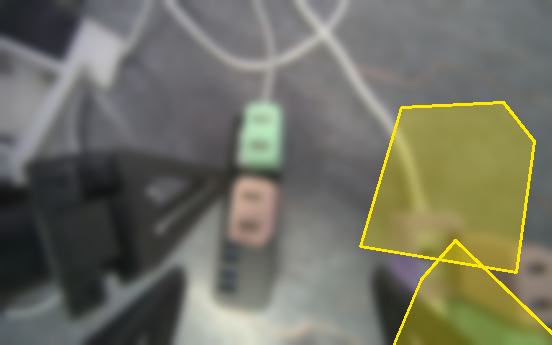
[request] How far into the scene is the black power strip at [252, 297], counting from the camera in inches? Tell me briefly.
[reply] 6.7 inches from the camera.
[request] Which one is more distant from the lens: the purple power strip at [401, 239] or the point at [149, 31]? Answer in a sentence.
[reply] The point at [149, 31] is farther.
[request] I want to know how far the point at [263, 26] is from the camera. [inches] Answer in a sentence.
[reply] The camera is 9.2 inches from the point at [263, 26].
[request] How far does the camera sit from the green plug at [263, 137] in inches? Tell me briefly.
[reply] Roughly 5.4 inches.
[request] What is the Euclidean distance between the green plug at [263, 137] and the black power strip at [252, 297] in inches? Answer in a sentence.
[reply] I'd say 4.9 inches.
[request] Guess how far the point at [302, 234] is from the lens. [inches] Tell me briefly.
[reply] Looks like 7.9 inches.
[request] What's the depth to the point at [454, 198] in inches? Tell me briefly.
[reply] Estimated at 7.8 inches.
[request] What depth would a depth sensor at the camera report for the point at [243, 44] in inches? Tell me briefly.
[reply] Close to 9.2 inches.
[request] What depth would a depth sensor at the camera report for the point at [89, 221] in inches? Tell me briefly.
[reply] 3.5 inches from the camera.
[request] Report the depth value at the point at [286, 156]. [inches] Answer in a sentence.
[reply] It's roughly 8.4 inches from the lens.
